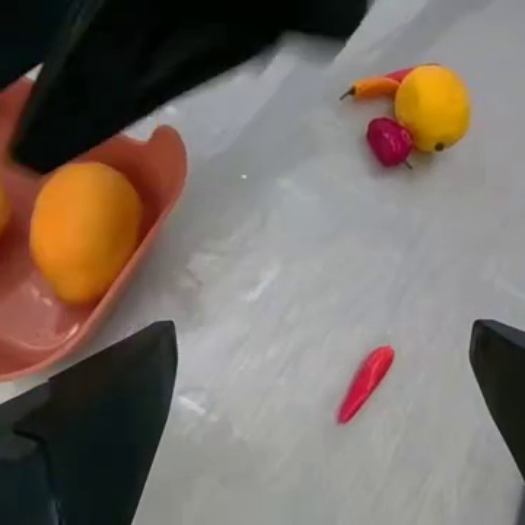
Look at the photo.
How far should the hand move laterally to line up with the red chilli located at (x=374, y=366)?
Right: 4.8 centimetres

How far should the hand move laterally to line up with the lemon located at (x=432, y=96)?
Right: 9.9 centimetres

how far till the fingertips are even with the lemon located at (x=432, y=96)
26.3 centimetres

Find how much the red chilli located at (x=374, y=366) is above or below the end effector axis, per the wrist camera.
Down: 10.3 centimetres

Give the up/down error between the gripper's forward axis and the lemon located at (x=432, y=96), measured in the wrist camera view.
Up: 5.5 centimetres

